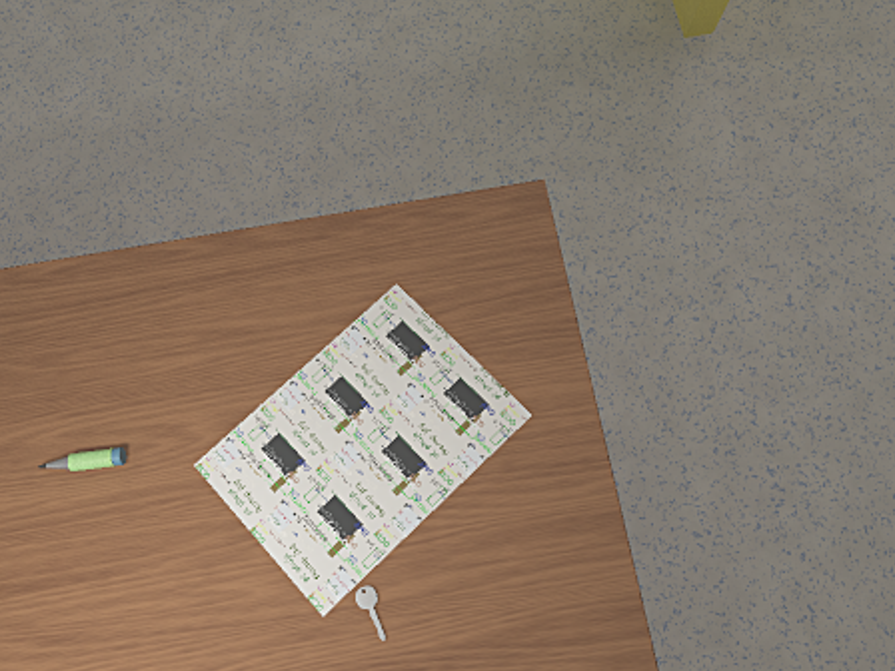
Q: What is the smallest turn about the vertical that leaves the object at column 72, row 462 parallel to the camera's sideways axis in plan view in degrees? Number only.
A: 8
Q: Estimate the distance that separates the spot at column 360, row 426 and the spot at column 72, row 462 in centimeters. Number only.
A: 30.5
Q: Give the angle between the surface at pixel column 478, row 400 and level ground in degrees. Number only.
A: 0
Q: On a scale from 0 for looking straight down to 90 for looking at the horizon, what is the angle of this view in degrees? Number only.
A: 19
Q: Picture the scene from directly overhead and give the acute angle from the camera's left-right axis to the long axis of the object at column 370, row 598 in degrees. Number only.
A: 65
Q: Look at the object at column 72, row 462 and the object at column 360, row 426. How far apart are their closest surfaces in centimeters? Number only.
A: 7.4
